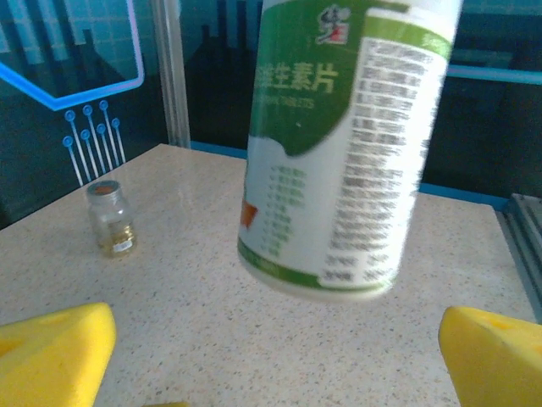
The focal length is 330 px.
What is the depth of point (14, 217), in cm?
49.8
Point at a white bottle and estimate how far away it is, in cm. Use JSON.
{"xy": [339, 152], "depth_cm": 7.4}
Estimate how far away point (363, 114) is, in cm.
7.2
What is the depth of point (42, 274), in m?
0.41
